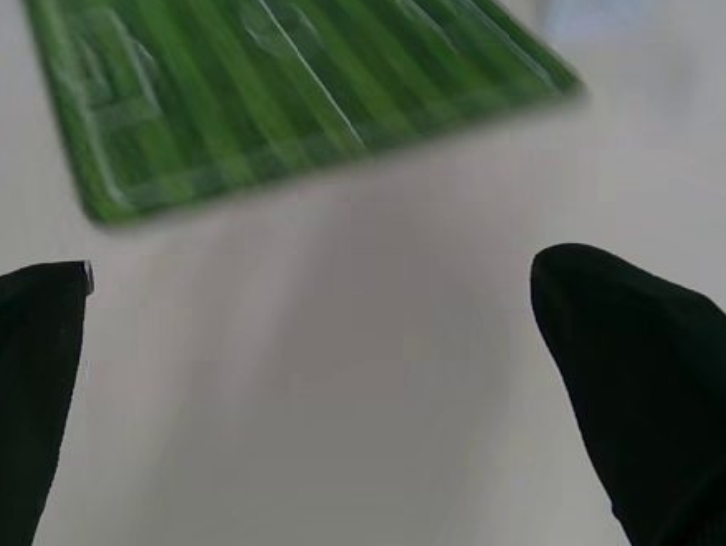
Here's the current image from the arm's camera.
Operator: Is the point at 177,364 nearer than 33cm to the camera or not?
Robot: Yes.
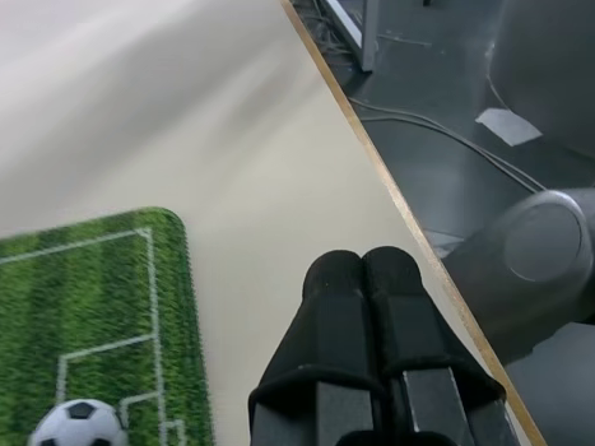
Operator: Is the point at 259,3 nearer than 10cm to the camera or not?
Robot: No.
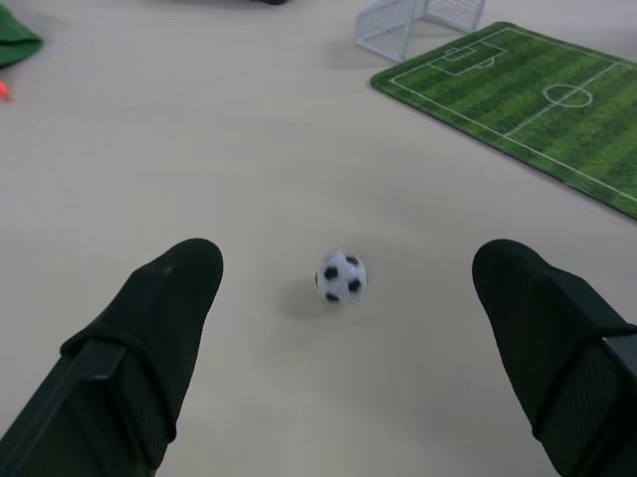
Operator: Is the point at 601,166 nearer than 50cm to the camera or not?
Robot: Yes.
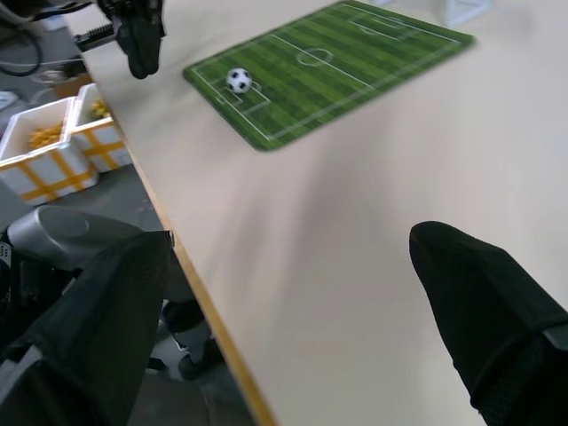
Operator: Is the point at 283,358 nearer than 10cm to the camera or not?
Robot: No.
